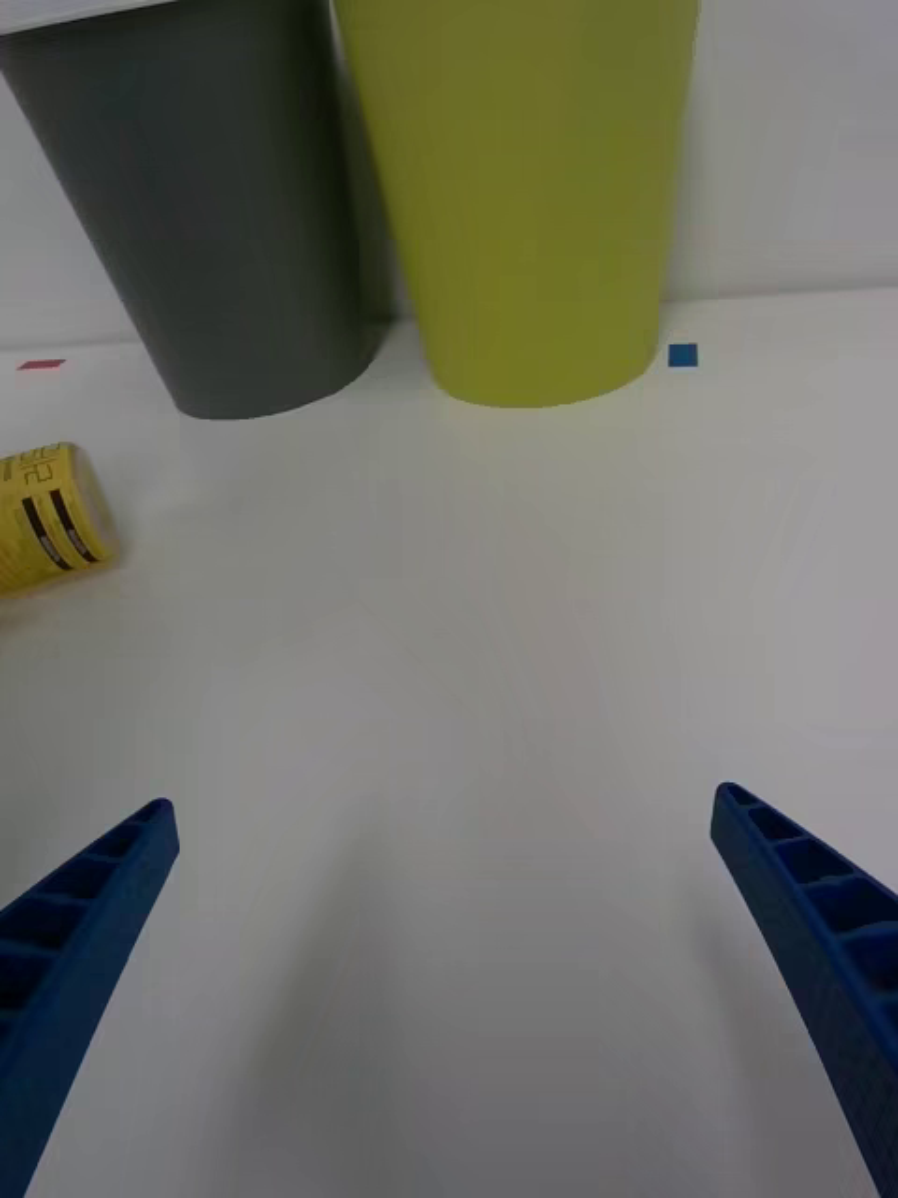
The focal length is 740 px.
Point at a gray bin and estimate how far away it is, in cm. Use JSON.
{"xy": [214, 176], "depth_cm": 42.3}
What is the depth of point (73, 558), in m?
0.41
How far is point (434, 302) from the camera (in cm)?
44.8
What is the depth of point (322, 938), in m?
0.24
